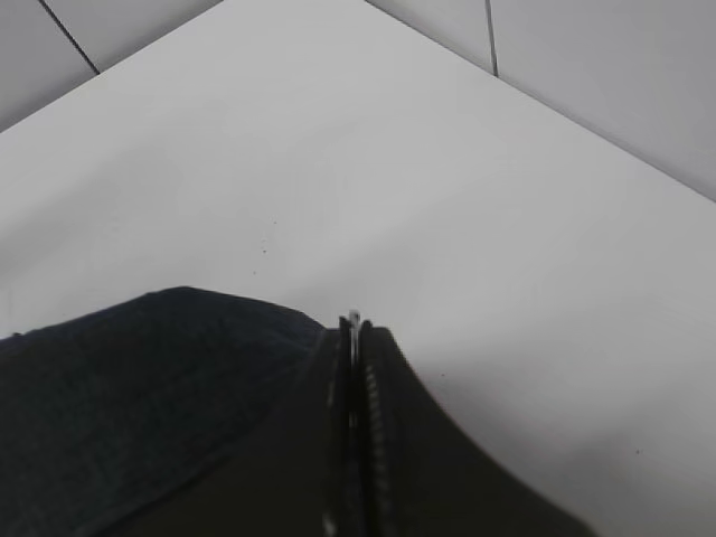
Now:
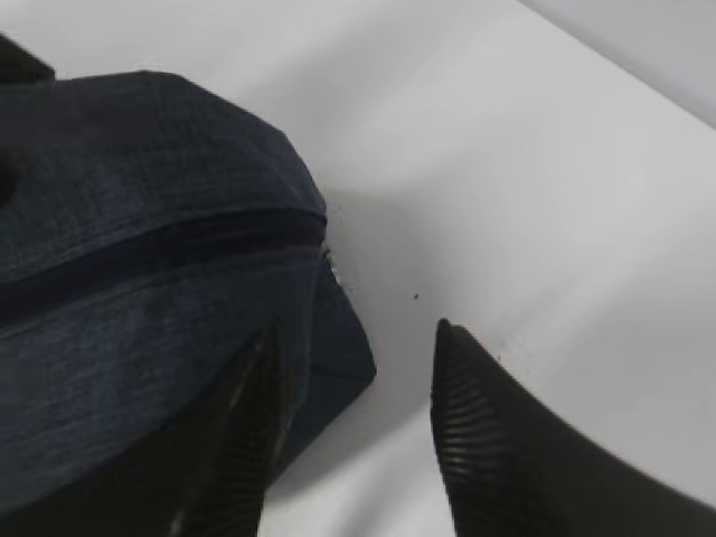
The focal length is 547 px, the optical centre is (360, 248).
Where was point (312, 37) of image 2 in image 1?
[419, 195]
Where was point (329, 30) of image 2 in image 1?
[436, 189]
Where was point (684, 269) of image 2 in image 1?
out of view
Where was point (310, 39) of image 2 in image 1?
[417, 197]
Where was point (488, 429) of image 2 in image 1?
on the gripper
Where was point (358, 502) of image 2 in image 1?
out of view
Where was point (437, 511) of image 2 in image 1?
out of view
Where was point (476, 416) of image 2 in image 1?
on the gripper
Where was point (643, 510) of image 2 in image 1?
on the gripper
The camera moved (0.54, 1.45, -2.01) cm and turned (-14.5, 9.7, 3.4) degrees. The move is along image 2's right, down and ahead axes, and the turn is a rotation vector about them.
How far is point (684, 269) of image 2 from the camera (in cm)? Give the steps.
Same point in image 1: out of view, so can't triangulate
Depth ~ 27.7 cm
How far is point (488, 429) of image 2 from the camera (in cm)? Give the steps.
Same point in image 1: it moves with the camera, so can't triangulate
Depth ~ 8.1 cm
